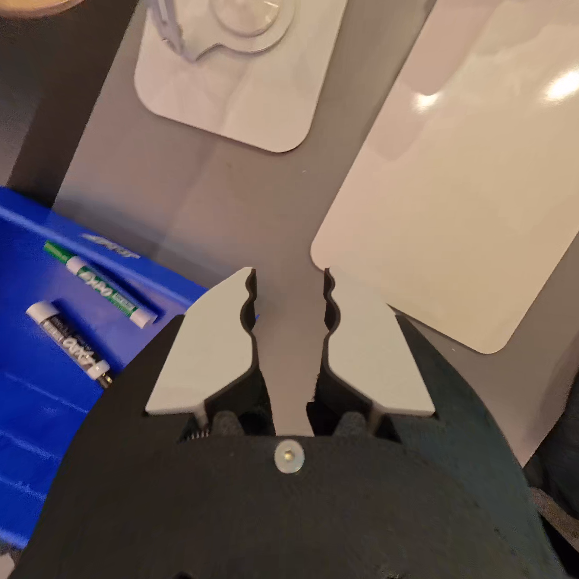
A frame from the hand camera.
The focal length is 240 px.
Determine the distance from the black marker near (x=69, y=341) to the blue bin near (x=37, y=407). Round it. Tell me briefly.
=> Roughly 8 cm in a straight line.
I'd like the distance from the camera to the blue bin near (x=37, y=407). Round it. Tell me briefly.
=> 25 cm, roughly.
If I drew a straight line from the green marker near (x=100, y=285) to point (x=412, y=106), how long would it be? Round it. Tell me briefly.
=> Estimated: 35 cm.
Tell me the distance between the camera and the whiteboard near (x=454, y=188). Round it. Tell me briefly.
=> Close to 24 cm.
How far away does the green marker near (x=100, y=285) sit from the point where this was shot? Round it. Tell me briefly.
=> Its depth is about 24 cm.
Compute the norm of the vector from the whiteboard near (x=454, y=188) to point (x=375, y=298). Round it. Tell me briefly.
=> Approximately 21 cm.
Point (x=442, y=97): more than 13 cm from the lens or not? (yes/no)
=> Yes
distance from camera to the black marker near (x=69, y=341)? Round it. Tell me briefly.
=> The depth is 24 cm.
